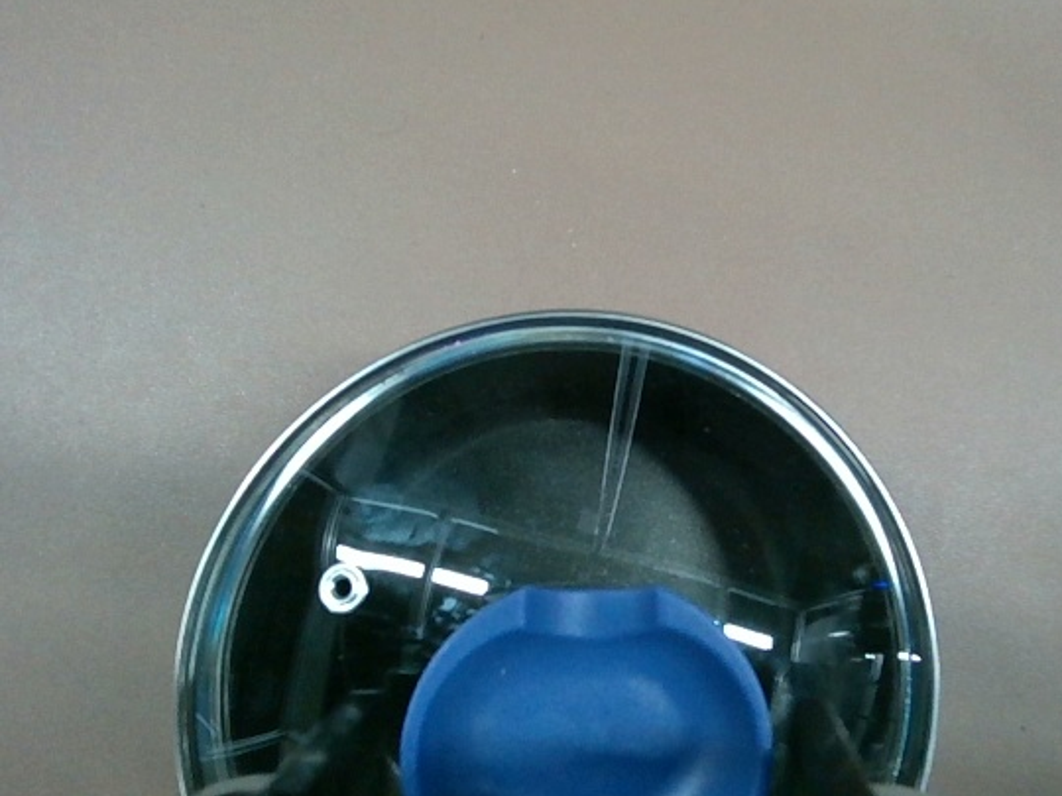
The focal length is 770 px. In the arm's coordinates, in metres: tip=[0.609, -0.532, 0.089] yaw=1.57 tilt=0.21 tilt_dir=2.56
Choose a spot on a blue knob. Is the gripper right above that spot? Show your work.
Blue knob: pixel (585, 749)
Going straight down, the gripper lands at: (587, 748)
Gap right in the image ≈ -0.002 m
Gap up in the image ≈ 0.010 m
Image right, in the arm's axes = (cos(yaw), sin(yaw)) = (cos(1.57), sin(1.57)) = (0.001, 1.000)
Image up, in the arm's axes = (-sin(yaw), cos(yaw)) = (-1.000, 0.001)
Move = gap right · image right + gap up · image up = -0.002 · (0.001, 1.000) + 0.010 · (-1.000, 0.001) = (-0.010, -0.002) m
Goal = tip + move = (0.609, -0.532) + (-0.010, -0.002) = (0.599, -0.534) m
Length of the move = √((-0.010)² + (-0.002)²) = 0.010 m
Lined up (within 0.02 m)? 0.010 < 0.02, so yes
